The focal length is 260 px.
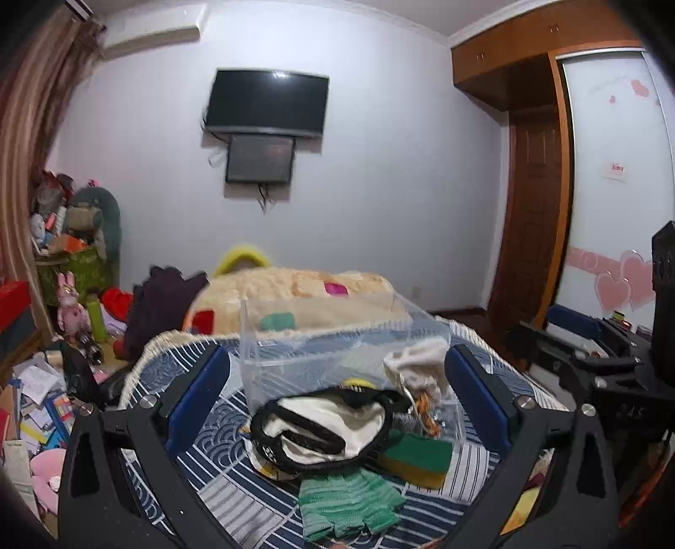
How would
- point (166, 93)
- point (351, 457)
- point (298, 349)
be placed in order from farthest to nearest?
1. point (166, 93)
2. point (298, 349)
3. point (351, 457)

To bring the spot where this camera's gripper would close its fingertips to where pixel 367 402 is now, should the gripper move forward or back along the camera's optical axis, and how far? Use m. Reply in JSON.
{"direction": "forward", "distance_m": 0.070}

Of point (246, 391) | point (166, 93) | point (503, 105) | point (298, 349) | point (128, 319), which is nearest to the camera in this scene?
point (246, 391)

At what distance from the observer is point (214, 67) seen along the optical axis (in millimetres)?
1145

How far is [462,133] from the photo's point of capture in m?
1.776

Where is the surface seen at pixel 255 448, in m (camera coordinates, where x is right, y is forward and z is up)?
(-0.076, 0.189, -0.159)

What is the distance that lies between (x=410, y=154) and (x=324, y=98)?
2.419ft

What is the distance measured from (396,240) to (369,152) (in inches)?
26.05

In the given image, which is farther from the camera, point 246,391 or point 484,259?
point 484,259

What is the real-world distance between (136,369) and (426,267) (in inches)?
79.01

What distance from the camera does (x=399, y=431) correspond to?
20.3 centimetres

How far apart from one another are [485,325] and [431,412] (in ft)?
7.577

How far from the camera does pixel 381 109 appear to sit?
1.547 meters

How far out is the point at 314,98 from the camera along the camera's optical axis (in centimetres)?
135.1

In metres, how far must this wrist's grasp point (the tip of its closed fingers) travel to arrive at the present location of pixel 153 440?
0.099

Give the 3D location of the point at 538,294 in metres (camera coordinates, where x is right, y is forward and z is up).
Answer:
(1.662, 1.675, -0.172)

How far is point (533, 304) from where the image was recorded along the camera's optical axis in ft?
5.681

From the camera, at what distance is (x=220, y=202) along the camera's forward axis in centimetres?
143.9

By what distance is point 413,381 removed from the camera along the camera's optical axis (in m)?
0.240

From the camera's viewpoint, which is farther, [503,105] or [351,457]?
[503,105]

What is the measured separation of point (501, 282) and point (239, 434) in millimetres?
2508

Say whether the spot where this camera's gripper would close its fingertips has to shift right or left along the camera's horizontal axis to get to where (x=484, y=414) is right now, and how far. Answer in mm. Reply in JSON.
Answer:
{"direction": "right", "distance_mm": 52}

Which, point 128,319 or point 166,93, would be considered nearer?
point 128,319

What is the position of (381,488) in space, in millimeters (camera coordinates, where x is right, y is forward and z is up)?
(34, 151, -170)

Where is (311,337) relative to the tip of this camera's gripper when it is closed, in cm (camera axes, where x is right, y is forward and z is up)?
(-4.4, 29.3, -7.2)

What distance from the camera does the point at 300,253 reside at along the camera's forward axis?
1.680 meters

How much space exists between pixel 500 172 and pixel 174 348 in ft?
8.827
